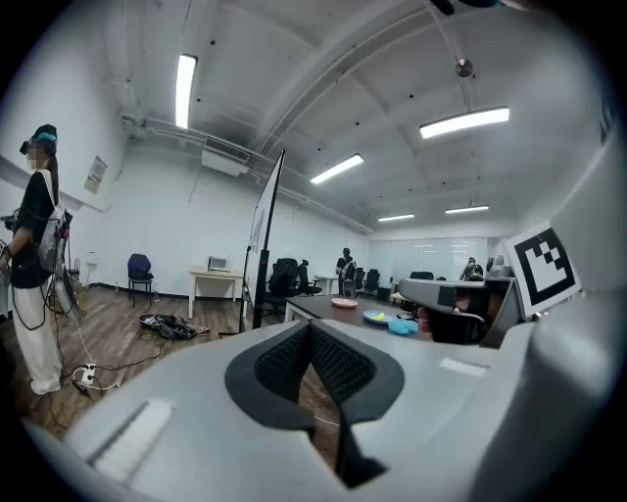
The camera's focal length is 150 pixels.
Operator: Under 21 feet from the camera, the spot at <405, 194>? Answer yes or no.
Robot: yes
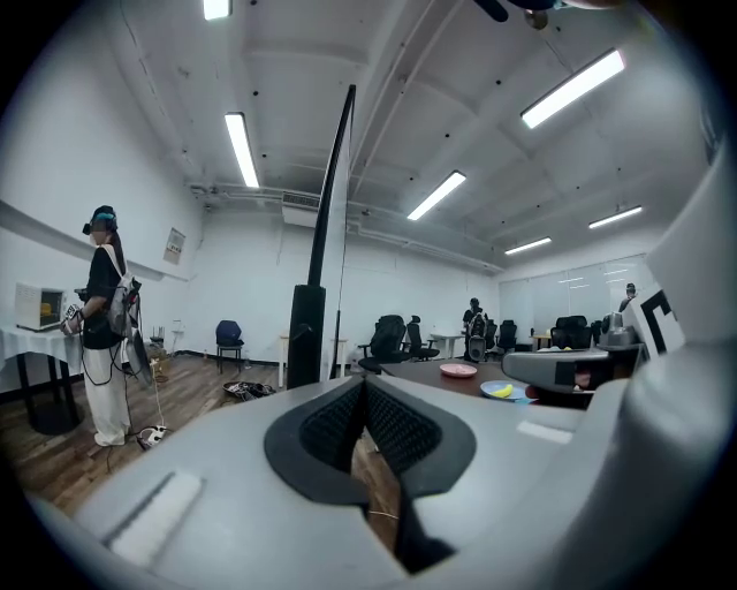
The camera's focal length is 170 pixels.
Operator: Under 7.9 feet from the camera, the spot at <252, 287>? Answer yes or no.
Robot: no
